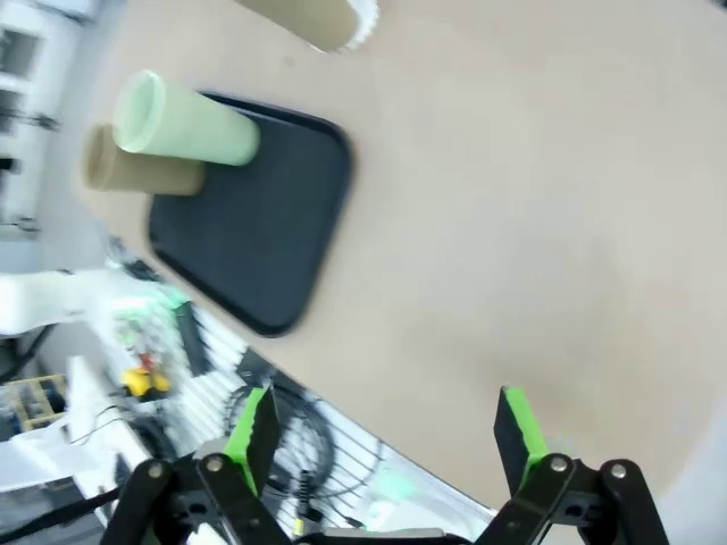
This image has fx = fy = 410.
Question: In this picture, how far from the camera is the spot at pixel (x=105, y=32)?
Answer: 2407 mm.

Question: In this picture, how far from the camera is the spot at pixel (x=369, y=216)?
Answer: 420 mm.

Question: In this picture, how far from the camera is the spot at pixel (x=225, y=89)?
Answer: 511 mm.

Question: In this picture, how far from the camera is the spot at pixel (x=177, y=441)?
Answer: 842 mm.

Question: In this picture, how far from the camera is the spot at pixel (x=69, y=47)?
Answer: 2650 mm.

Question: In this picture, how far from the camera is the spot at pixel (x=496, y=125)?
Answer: 355 mm.

